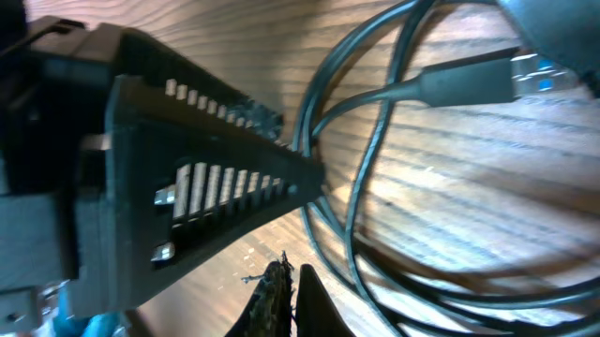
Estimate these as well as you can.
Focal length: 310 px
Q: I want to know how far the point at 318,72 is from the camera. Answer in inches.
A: Depth: 5.4 in.
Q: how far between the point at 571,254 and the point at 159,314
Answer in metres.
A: Best guess: 0.435 m.
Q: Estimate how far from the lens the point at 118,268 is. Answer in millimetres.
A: Looks like 82 mm.
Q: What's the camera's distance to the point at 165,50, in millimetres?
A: The camera is 125 mm from the point at 165,50.
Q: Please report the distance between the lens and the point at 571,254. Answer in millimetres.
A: It's about 90 mm away.
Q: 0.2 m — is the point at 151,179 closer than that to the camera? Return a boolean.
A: true
